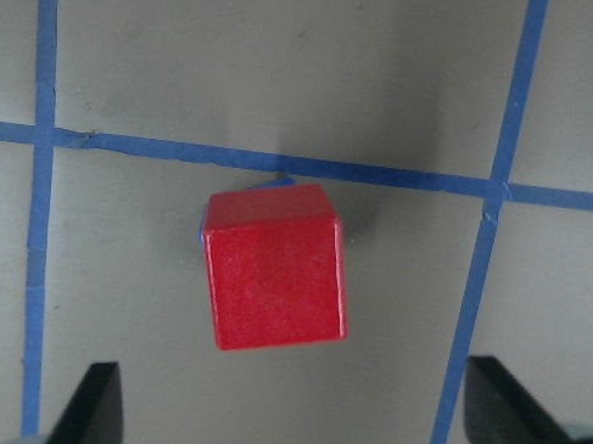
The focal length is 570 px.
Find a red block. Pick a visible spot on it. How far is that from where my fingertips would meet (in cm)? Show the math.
Where the fingertips would meet: at (288, 371), depth ≈ 16.0 cm
Red block: at (273, 240), depth ≈ 20.3 cm
Ahead = object depth − fingertip depth = 20.3 − 16.0 = 4.3 cm
Right of the fingertips ≈ -0.2 cm
Down from the fingertips ≈ -3.2 cm
Total distance = √(ahead² + right² + down²) = √(4.3² + (-0.2)² + (-3.2)²) = 5.4 cm
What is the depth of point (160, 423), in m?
0.33
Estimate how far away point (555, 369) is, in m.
0.32
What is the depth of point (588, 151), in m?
0.29
